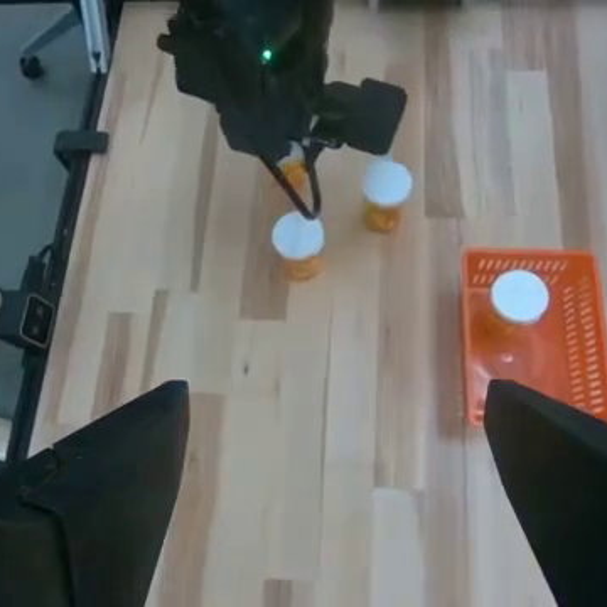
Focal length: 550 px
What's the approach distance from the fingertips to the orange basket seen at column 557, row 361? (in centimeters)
That'd be 34.4 cm.
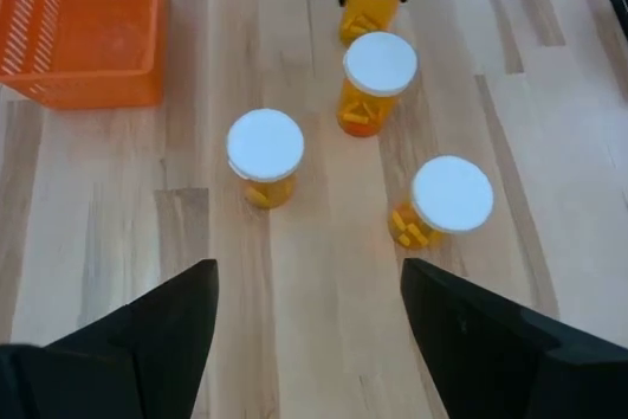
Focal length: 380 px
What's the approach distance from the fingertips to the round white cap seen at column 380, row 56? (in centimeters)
That'd be 16.5 cm.
